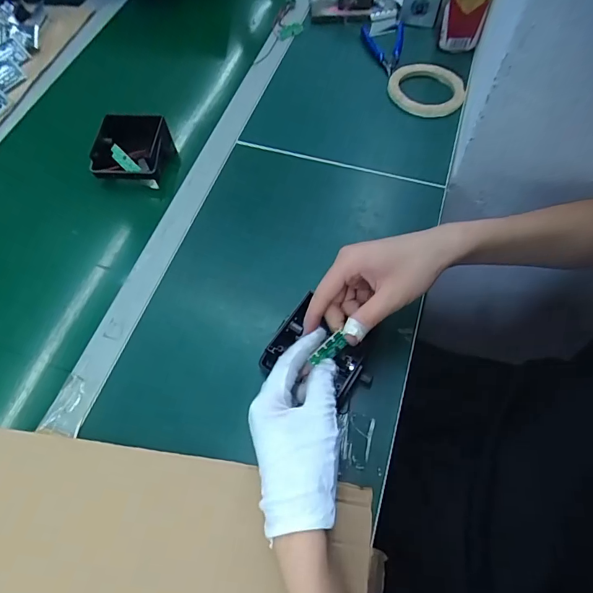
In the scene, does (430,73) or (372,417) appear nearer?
(372,417)

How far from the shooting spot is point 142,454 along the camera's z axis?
1.247 ft

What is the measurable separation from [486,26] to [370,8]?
21.1cm

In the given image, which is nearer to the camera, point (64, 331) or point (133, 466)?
point (133, 466)

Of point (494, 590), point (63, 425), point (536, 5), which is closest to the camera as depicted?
point (536, 5)

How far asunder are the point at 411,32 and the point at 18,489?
824 mm

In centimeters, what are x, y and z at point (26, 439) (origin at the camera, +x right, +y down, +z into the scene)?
(-24.9, 13.2, 37.1)

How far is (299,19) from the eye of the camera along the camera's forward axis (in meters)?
0.72

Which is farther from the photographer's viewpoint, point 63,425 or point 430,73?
point 430,73

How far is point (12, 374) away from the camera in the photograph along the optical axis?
0.44 meters

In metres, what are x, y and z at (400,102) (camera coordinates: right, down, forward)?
(0.155, -0.289, 0.598)

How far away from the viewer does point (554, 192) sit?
0.49 metres

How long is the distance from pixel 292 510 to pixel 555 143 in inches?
18.34

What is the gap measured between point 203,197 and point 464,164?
13.48 inches

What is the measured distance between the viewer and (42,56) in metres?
0.71

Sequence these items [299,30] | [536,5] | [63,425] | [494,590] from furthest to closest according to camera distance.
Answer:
[299,30], [494,590], [63,425], [536,5]

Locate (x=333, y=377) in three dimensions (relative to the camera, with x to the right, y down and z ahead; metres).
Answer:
(0.032, 0.070, 0.346)

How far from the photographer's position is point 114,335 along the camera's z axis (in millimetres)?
453

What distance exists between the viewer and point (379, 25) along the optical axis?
0.68 metres

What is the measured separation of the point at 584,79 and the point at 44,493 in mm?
632

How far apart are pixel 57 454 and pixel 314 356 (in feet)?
0.82

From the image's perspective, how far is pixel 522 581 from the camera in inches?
17.56

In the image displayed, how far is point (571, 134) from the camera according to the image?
0.44 meters
